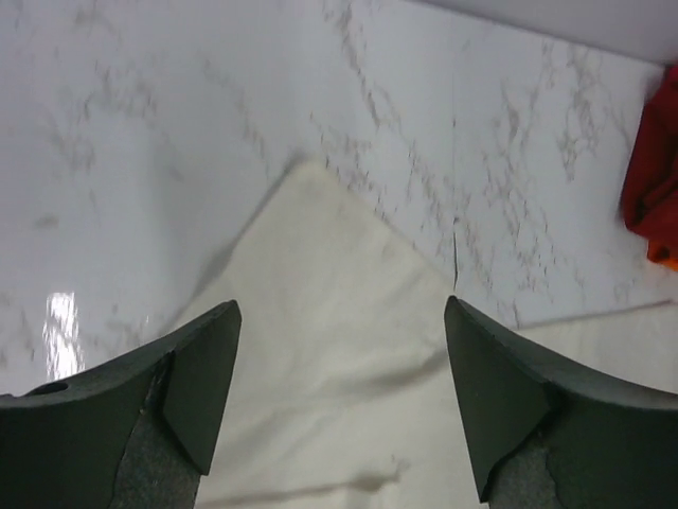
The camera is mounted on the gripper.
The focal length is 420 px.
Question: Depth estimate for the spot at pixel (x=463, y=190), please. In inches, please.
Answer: Roughly 14.2 inches from the viewpoint.

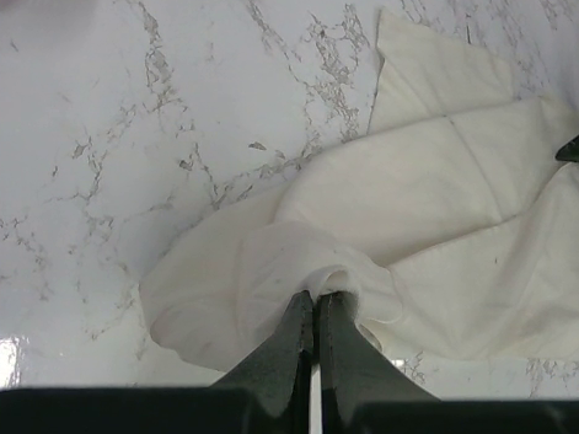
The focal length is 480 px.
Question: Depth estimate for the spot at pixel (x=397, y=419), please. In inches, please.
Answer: Roughly 1.2 inches from the viewpoint.

